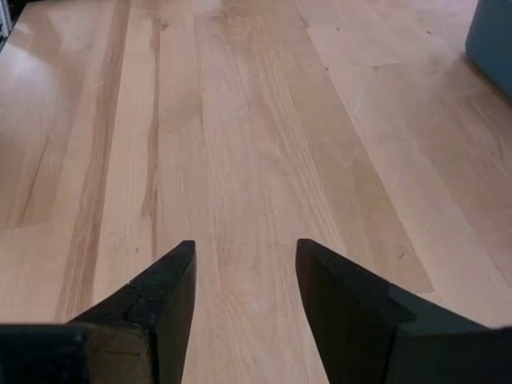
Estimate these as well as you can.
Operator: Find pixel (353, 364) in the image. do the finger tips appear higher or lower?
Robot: higher
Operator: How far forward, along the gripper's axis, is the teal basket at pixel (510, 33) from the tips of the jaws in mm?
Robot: 226mm
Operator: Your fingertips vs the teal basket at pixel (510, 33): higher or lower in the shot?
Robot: lower
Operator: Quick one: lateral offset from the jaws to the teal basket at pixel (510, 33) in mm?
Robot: right: 243mm
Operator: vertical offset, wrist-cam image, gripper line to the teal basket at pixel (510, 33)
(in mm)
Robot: up: 81mm
